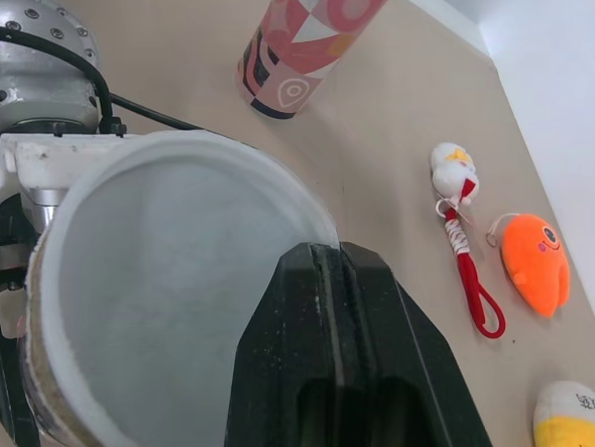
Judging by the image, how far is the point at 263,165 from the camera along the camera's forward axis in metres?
0.094

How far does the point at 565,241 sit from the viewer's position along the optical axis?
1.781 ft

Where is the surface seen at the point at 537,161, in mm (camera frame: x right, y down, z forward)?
(371, -95, 613)

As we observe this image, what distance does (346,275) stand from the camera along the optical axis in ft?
0.250

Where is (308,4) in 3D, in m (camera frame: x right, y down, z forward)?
(0.007, -0.148, 0.265)

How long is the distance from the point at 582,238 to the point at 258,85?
0.477 meters

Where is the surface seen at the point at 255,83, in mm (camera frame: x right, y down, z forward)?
(-34, -114, 321)

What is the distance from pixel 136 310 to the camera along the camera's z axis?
0.096m

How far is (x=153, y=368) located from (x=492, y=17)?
89.7cm

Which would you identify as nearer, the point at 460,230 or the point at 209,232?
the point at 209,232

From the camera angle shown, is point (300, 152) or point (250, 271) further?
point (300, 152)

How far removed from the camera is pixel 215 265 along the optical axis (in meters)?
0.104

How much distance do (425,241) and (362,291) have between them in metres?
0.326

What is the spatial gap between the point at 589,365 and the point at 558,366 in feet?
0.206

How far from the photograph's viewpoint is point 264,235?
0.104m

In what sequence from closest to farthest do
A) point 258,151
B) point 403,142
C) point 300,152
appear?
point 258,151 < point 300,152 < point 403,142

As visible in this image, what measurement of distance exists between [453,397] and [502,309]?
386 mm

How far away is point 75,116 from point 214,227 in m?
0.130

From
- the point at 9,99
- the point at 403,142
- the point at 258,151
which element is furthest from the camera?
the point at 403,142

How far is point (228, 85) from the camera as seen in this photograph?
33.2 cm

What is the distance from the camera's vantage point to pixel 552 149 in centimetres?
59.7

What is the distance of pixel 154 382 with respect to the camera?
0.304 feet

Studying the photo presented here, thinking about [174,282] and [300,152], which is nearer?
[174,282]
